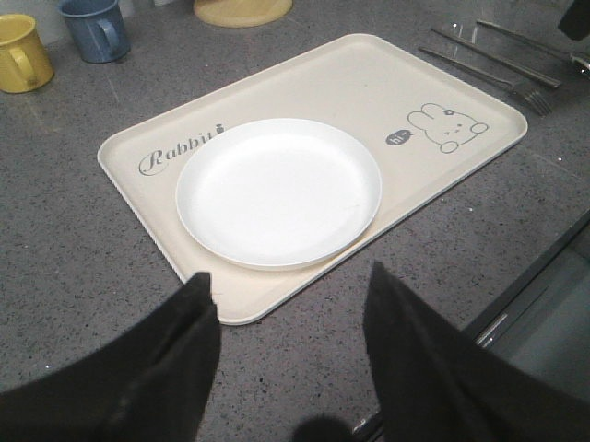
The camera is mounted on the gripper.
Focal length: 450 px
Input: Estimate how far from the lens pixel (182, 238) is.
Output: Estimated at 0.387 metres.
Input: Let me know the depth of pixel (342, 366).
Output: Somewhere near 0.308 metres.
Input: what is distance of pixel (519, 112) to the camera
Output: That's 0.469 metres.
Input: How far back from the lens is pixel (400, 380)?
Output: Looks like 0.094 metres.
Input: Out of pixel (406, 383) and pixel (519, 39), which is closer in?
Output: The nearer one is pixel (406, 383).
Input: Would you say pixel (357, 133) sits under 0.81 metres away from the camera?
Output: yes
Input: Judging from the image, how far is pixel (406, 383) from pixel (519, 39)?
Output: The distance is about 0.602 metres.
